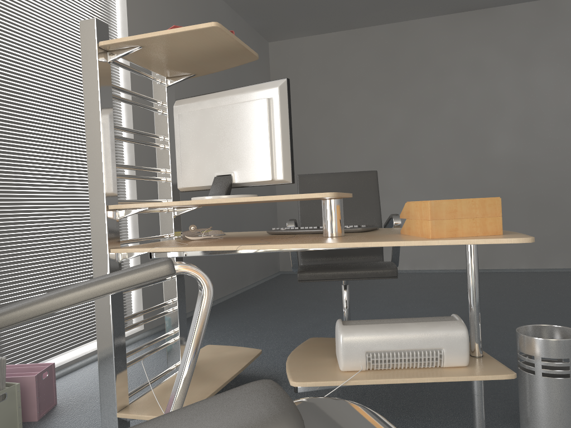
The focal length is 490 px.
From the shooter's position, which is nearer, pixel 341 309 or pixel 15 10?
pixel 15 10

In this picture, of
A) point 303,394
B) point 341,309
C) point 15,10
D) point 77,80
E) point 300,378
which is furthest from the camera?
point 341,309

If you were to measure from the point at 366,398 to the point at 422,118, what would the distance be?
4.34 metres

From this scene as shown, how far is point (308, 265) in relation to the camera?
252 cm

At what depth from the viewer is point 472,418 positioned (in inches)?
75.2

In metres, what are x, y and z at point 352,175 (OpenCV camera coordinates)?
(0.40, -0.23, 2.97)

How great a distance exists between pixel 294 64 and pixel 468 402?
5.05 meters

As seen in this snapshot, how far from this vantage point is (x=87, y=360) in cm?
286

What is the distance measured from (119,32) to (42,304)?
328 centimetres

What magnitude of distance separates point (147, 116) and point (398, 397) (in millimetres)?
2585

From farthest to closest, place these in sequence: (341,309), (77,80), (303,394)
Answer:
(341,309)
(77,80)
(303,394)

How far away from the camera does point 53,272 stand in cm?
276

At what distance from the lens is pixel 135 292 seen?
136 inches

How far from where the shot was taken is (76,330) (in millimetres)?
2911

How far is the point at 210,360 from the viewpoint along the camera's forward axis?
7.75ft

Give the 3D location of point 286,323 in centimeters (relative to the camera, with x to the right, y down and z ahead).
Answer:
(1, 80, 363)

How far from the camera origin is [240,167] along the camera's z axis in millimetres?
1804

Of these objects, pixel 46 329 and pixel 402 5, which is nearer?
pixel 46 329

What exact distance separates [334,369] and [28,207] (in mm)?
1867

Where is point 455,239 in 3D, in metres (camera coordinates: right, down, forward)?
(0.49, 0.07, 1.44)

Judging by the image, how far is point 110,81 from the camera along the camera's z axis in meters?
1.84

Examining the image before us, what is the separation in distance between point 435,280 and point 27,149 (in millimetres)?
4078

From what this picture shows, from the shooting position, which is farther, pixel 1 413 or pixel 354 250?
pixel 354 250
